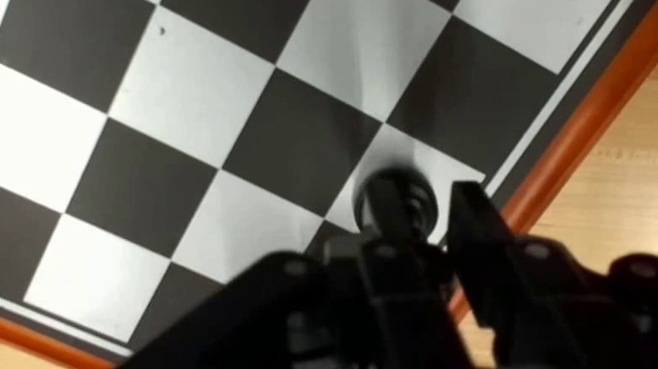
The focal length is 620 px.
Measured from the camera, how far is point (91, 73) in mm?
191

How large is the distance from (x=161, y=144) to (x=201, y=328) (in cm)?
11.1

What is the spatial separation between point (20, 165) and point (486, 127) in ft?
0.503

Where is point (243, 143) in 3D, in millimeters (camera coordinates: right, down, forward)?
(-28, -14, 201)

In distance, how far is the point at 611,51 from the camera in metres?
0.192

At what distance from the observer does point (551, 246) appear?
13.0cm

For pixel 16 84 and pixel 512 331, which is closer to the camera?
pixel 512 331

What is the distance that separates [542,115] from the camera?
0.200 m

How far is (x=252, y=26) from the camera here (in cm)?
18.6

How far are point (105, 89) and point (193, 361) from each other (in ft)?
0.410

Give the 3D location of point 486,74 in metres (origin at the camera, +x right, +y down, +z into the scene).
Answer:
(0.049, -0.035, 0.194)

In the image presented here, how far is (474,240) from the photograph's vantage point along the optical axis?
151 millimetres

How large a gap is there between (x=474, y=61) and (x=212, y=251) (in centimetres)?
10.9

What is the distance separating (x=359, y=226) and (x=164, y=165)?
0.225ft

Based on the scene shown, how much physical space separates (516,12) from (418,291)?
0.359 feet

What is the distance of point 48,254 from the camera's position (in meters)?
0.218

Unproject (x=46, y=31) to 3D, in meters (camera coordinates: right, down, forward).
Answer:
(-0.086, -0.047, 0.185)

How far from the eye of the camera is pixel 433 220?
0.210 metres

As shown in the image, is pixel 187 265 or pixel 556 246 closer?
pixel 556 246

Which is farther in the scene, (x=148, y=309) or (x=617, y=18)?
(x=148, y=309)

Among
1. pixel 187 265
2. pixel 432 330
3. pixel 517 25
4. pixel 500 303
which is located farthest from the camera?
pixel 187 265

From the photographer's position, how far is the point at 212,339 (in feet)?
0.324

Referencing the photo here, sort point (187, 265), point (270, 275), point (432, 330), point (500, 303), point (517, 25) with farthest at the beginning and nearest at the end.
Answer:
point (187, 265) → point (517, 25) → point (500, 303) → point (270, 275) → point (432, 330)
